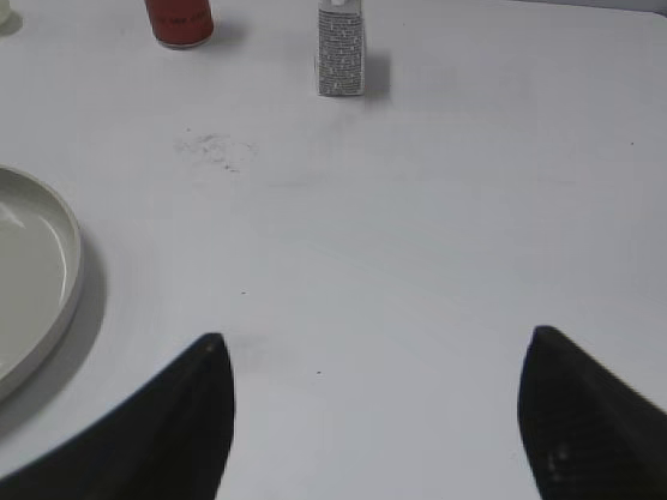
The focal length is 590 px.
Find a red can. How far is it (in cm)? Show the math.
Pixel: (179, 14)
Opposite edges: (149, 19), (211, 19)
Apparent size = 211 - 149 = 62 px
Real size ≈ 5.4 cm
Distance = focal length * real size / apparent size = 590 * 5.4 / 62 = 51.4 cm
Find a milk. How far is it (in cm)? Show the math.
Pixel: (342, 44)
Opposite edges: (318, 43), (365, 43)
Apparent size = 365 - 318 = 47 px
Real size ≈ 3.8 cm
Distance = focal length * real size / apparent size = 590 * 3.8 / 47 = 47.7 cm
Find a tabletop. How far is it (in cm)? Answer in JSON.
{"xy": [480, 229], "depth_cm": 41.5}
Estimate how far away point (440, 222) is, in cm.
41.9
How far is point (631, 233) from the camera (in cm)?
42.0
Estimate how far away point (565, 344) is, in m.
0.110
